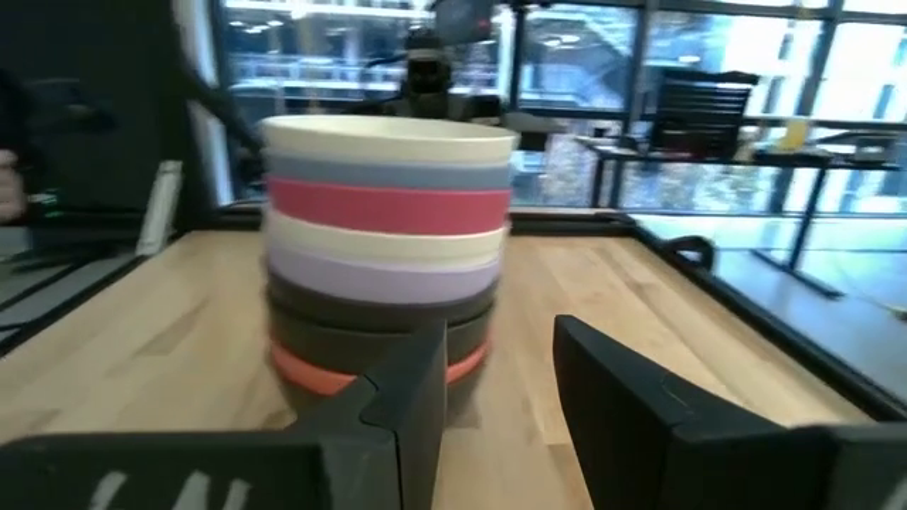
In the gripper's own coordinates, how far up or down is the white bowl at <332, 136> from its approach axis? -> up: 3.2 cm
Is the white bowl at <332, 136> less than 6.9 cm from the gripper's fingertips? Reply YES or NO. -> NO
